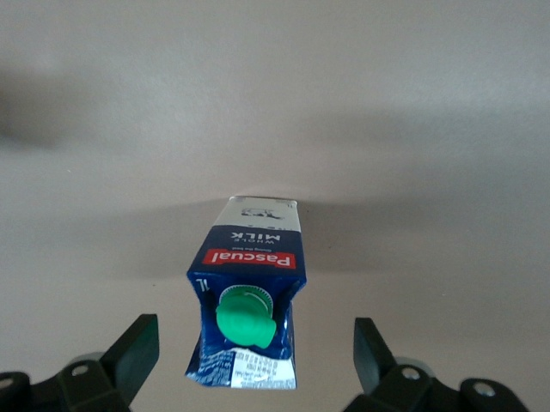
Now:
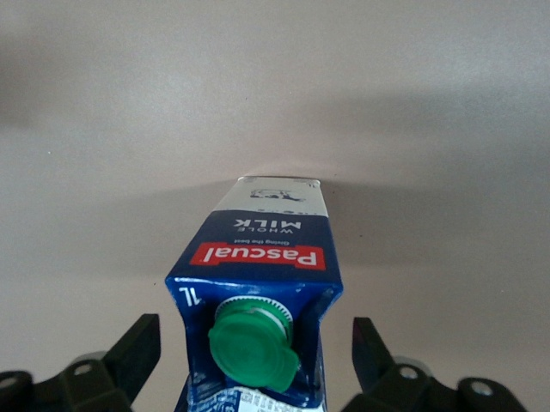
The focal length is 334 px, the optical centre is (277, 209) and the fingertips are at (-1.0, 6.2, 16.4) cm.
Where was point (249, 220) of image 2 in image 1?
[242, 233]
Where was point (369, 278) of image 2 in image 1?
[336, 282]
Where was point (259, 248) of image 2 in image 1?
[250, 253]
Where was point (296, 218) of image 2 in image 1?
[277, 232]
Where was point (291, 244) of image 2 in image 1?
[273, 251]
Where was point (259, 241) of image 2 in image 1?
[250, 249]
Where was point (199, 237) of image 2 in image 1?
[206, 244]
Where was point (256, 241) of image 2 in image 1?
[248, 248]
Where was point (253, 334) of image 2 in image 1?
[246, 309]
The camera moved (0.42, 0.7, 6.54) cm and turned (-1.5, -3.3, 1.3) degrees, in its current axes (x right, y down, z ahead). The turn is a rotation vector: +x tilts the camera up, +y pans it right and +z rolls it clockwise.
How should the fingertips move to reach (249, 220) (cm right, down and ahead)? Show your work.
Match in image 1: (242, 233)
Lens distortion: small
Corrected for the turn = (242, 233) rotated by (1.5, 3.3, -1.3) degrees = (262, 225)
Parallax in x = 262 - 249 = 13 px
Pixels from centre = 262 - 277 = -15 px
Depth = (focal length * move right - pixels from centre * move ahead) / parallax = (334 * 0.42 - (-15) * 6.54) / 13 = (140.28 - (-98.1)) / 13 = 238.38 / 13 = 18.3 cm
Right of the camera = (x - centre x) * depth / focal length = (249 - 277) * 18.3 / 334 = -1.5 cm
Down from the camera = (y - centre y) * depth / focal length = (220 - 209) * 18.3 / 334 = 0.6 cm
Offset = (right, down, depth) - fingertips = (-1.5, 0.6, 18.3) - (-1.0, 6.2, 16.4) = (-0.5, -5.6, 1.9) cm
Between the fingers? no
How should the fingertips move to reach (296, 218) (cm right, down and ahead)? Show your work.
Match in image 1: (277, 232)
Lens distortion: small
Corrected for the turn = (277, 232) rotated by (1.5, 3.3, -1.3) degrees = (297, 223)
Parallax in y = 223 - 218 = 5 px, too small to triangulate
Estimated depth ~ 19.5 cm
Right of the camera = (x - centre x) * depth / focal length = (296 - 277) * 19.5 / 334 = 1.1 cm
Down from the camera = (y - centre y) * depth / focal length = (218 - 209) * 19.5 / 334 = 0.5 cm
Offset = (right, down, depth) - fingertips = (1.1, 0.5, 19.5) - (-1.0, 6.2, 16.4) = (2.1, -5.7, 3.1) cm
Between the fingers? no
